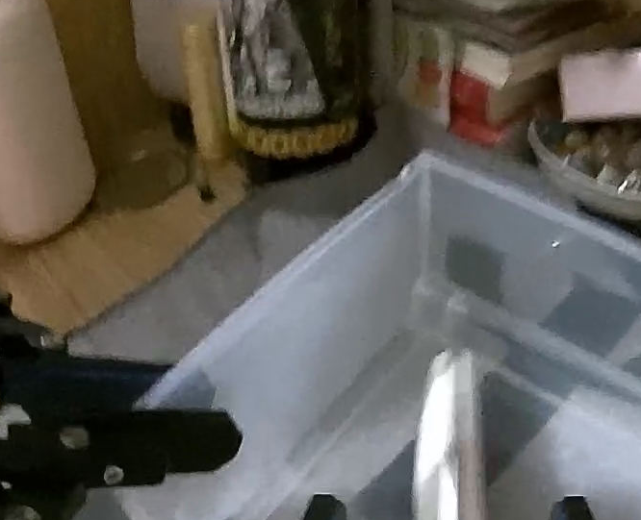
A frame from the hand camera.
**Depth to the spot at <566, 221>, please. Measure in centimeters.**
18.3

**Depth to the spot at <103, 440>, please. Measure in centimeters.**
11.8

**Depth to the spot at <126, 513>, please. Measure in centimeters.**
19.7

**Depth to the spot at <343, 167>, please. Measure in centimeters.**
29.4

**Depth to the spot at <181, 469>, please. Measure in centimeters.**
13.8

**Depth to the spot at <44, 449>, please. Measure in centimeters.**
10.6

